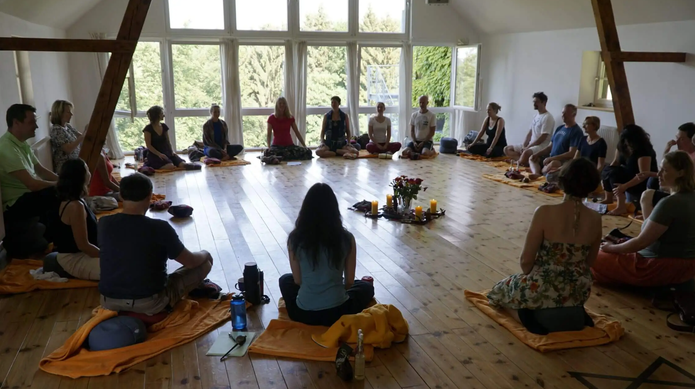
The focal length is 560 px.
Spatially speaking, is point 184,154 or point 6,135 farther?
point 184,154

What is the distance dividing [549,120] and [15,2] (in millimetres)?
6849

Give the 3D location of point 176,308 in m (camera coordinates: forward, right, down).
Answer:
(3.41, -1.04, 0.70)

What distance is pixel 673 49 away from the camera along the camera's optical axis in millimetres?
6912

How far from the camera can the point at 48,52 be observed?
25.8 feet

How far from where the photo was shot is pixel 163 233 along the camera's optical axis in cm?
297

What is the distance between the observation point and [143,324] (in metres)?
3.10

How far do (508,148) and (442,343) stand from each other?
21.1 ft

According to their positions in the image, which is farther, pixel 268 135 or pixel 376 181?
pixel 268 135

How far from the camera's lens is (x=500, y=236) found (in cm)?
511

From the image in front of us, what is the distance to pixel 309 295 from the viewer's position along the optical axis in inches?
122

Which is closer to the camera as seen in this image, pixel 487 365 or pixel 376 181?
pixel 487 365

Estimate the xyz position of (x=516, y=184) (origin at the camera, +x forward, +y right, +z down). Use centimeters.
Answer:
(730, 221, -13)

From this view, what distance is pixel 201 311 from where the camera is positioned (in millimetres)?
3430

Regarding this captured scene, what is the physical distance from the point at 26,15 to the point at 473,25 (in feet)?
25.6

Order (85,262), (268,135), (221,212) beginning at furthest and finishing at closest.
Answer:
(268,135), (221,212), (85,262)

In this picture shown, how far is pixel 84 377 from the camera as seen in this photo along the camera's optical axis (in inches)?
108

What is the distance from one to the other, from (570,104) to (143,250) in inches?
234

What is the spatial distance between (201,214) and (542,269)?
145 inches

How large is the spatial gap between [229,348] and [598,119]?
526cm

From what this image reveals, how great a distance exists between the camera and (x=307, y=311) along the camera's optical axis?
315cm

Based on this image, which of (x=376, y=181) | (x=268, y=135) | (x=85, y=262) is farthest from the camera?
(x=268, y=135)

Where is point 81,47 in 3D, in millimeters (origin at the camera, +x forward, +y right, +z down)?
(4882, -2336, -1292)
